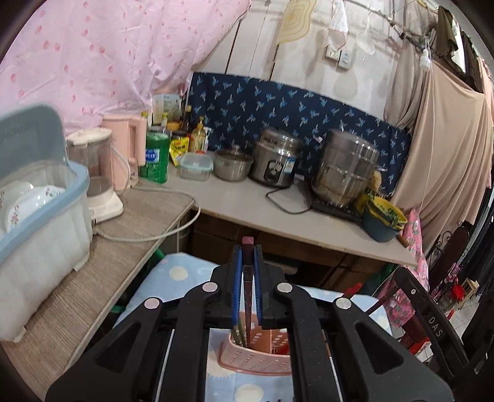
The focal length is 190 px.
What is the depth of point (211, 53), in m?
0.952
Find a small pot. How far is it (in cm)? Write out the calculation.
Location: (232, 164)
Edge pixels: (213, 161), (251, 164)
Size in pixels = √((251 - 213)² + (164 - 161)²) = 38 px
Real size ≈ 17.3 cm
Distance from the camera = focal length · real size / size in pixels = 190 · 17.3 / 38 = 86.5 cm
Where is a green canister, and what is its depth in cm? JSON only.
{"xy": [155, 169], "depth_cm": 64.1}
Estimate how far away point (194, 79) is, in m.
0.967
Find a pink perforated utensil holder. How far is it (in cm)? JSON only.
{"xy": [259, 360], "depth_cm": 20.3}
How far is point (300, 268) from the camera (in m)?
1.181
